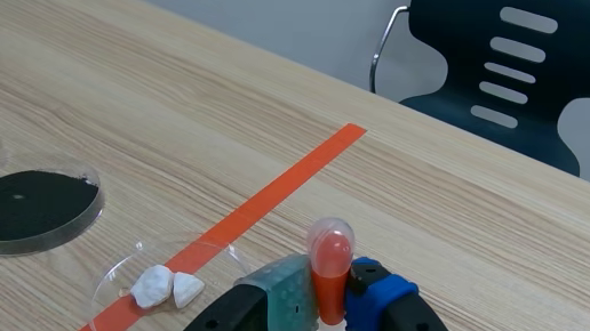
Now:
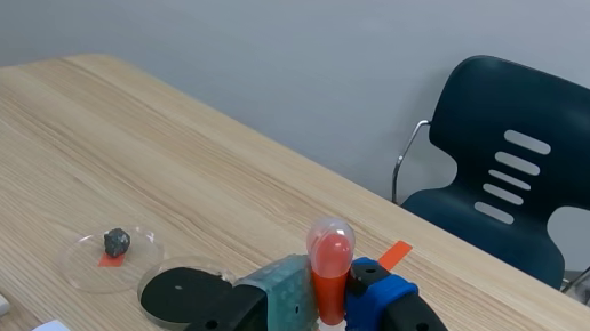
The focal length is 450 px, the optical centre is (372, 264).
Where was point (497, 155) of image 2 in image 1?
[493, 42]
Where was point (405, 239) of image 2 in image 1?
[357, 121]
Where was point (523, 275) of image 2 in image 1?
[519, 156]
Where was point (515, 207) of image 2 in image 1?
[518, 107]
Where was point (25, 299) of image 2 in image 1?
out of view
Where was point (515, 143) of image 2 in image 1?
[513, 23]
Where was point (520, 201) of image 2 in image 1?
[524, 99]
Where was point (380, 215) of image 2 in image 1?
[324, 95]
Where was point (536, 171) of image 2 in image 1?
[541, 57]
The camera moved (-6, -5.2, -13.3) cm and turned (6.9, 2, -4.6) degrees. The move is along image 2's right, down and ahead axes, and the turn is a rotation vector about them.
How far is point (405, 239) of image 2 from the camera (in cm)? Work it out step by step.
In image 1: (357, 121)
Lens distortion: small
Corrected for the turn = (357, 121) rotated by (-6.9, -2, 4.6) degrees = (351, 177)
Shift in y = 177 - 239 = -62 px
Pixels from centre = 177 - 264 = -87 px
Depth = (focal length * move down - pixels from centre * move ahead) / shift = (450 * (-5.2) - (-87) * (-13.3)) / (-62) = (-2340 - 1157.1) / (-62) = -3497.1 / (-62) = 56.4 cm
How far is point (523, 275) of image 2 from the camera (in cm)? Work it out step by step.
In image 1: (519, 156)
Lens distortion: small
Corrected for the turn = (519, 156) rotated by (-6.9, -2, 4.6) degrees = (505, 224)
Shift in y = 224 - 275 = -51 px
Pixels from centre = 224 - 264 = -40 px
Depth = (focal length * move down - pixels from centre * move ahead) / shift = (450 * (-5.2) - (-40) * (-13.3)) / (-51) = (-2340 - 532) / (-51) = -2872 / (-51) = 56.3 cm
